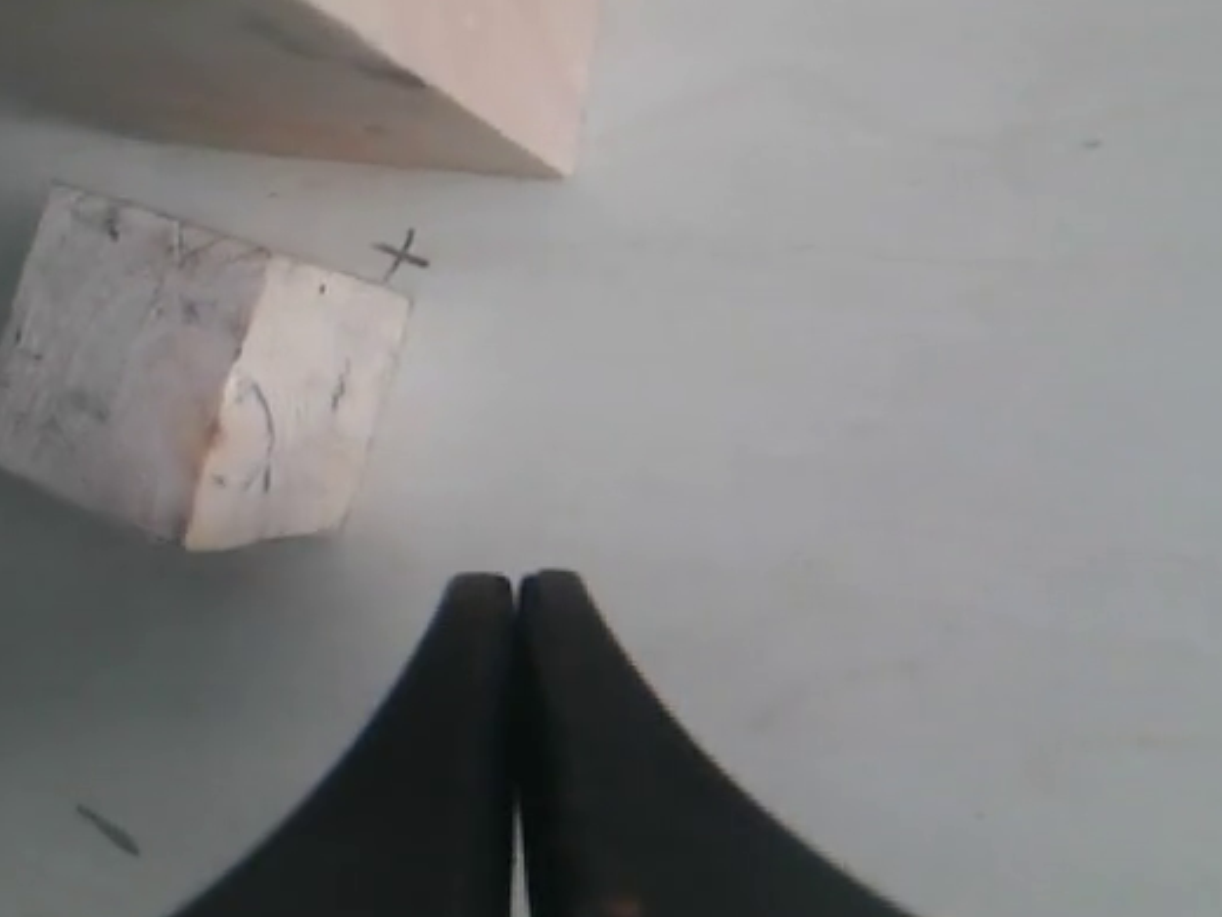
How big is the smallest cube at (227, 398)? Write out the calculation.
Actual span ≈ 5.3 cm
Endpoints: (7, 327), (367, 444)
Apparent span = sqrt((367 - 7)^2 + (444 - 327)^2) = 379 px
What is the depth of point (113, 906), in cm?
19.2
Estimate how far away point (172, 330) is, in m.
0.149
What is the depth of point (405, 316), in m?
0.180
